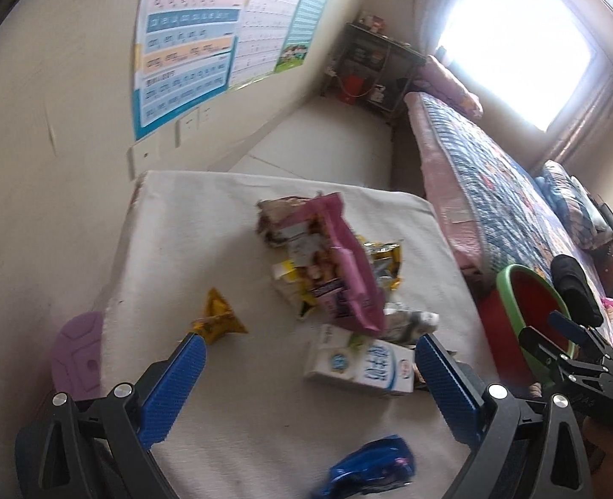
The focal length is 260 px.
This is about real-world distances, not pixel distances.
The segment joining point (x=416, y=248) and point (x=119, y=375) has a length of 45 cm.
Between point (x=263, y=241) and point (x=192, y=408), the one that comes first in depth is point (x=192, y=408).
Measured in 3D, the distance from point (x=242, y=88) to point (x=254, y=161) is 39 cm.
Seen from the camera, point (x=254, y=161) lies at a depth of 115 cm.
The range from the camera to point (x=416, y=248) is 42 cm.
